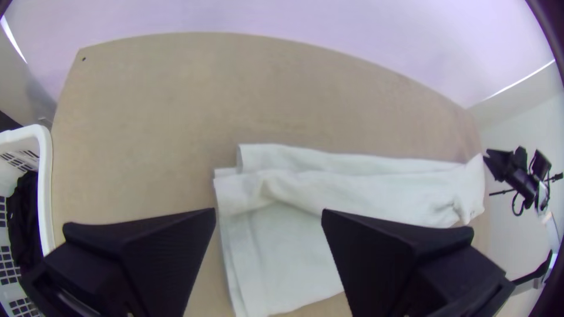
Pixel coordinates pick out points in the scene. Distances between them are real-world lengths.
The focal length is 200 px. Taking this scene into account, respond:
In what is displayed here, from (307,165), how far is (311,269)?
11.4 centimetres

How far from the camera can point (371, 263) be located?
0.205 ft

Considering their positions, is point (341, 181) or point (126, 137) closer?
point (126, 137)

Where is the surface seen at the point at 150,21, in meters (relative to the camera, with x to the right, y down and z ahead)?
(-0.225, -0.270, 0.269)

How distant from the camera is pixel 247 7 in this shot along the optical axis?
28.8 centimetres

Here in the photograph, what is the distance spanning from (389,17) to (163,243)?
0.501 metres

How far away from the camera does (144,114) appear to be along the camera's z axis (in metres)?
0.183

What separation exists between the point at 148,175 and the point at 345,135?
0.757 ft

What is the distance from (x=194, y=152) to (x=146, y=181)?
0.185ft

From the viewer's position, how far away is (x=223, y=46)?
0.741 feet

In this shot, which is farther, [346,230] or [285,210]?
[285,210]

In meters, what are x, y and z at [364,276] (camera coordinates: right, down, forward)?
(0.039, 0.046, 0.065)

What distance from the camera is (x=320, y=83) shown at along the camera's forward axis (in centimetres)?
25.3

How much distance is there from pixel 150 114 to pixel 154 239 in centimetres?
17.4

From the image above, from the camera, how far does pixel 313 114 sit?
0.779 feet

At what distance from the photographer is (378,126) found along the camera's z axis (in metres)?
0.268

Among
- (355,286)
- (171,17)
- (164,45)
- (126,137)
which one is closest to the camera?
(355,286)

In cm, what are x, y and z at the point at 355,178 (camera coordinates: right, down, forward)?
(10.8, 2.0, 23.4)

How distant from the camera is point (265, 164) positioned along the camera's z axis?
0.677 ft

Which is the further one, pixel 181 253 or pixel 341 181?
pixel 341 181

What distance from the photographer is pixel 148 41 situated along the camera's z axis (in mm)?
200

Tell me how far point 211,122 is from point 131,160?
3.63 inches

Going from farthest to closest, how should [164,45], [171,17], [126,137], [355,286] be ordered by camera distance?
1. [171,17]
2. [164,45]
3. [126,137]
4. [355,286]
